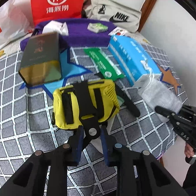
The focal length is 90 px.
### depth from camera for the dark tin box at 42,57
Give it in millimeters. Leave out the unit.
125

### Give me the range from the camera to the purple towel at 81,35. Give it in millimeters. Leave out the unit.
211

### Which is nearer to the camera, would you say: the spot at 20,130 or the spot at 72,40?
spot at 20,130

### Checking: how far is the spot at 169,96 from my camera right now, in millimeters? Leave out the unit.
158

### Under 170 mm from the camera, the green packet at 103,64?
No

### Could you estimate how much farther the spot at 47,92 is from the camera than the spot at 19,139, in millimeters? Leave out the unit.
57

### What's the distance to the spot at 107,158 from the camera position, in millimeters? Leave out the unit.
64

